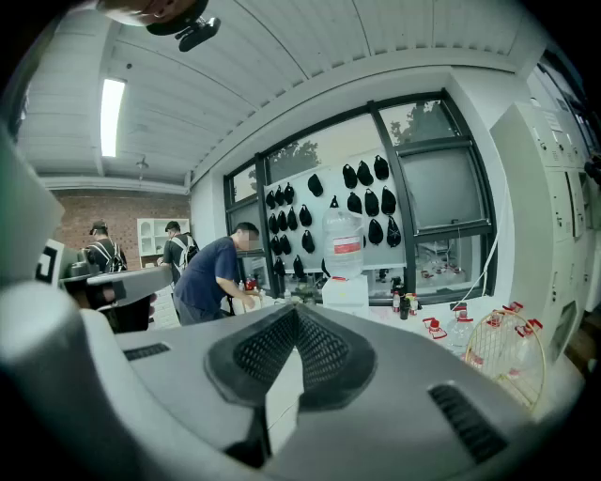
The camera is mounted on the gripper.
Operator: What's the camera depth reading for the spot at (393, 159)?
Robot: 1.11 meters
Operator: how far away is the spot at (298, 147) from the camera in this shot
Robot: 1.72 meters
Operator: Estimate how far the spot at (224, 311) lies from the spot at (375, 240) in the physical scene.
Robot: 2.60 meters
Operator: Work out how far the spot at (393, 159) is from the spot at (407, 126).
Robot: 0.47 meters
